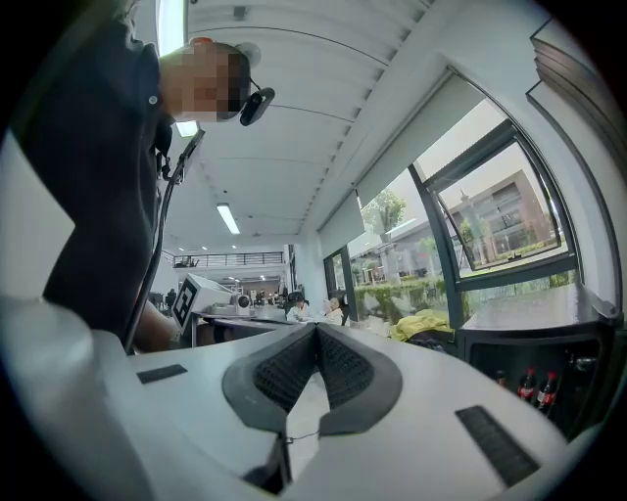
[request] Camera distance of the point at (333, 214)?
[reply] 275.4 cm
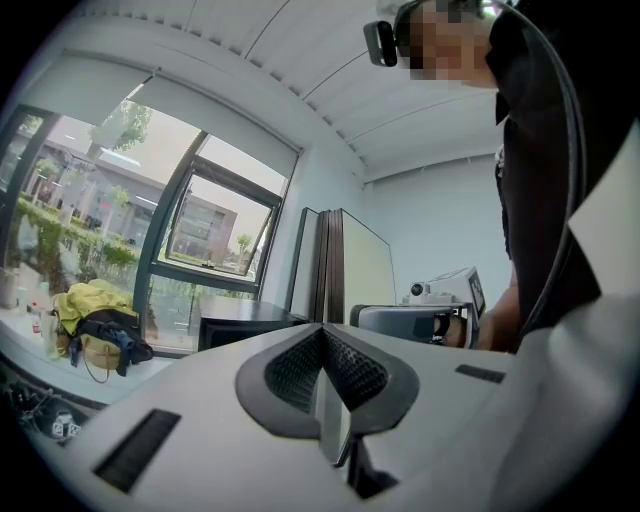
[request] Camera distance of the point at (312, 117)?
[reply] 128.1 cm
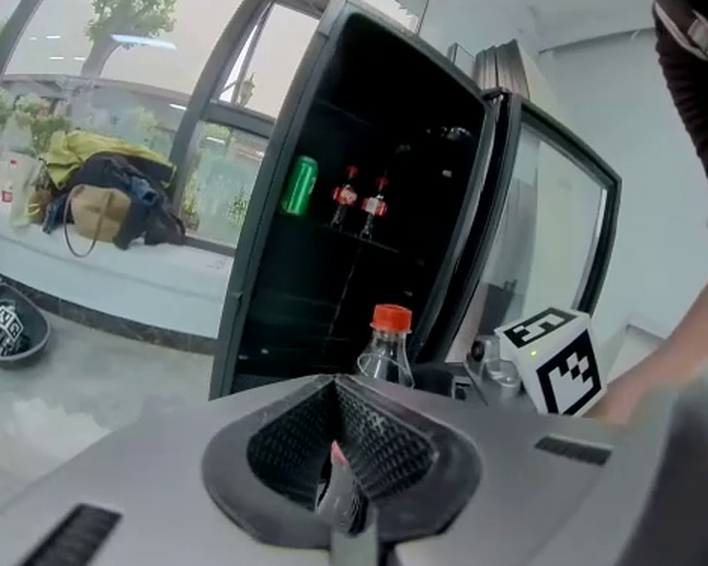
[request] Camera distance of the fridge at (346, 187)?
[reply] 49.9 cm
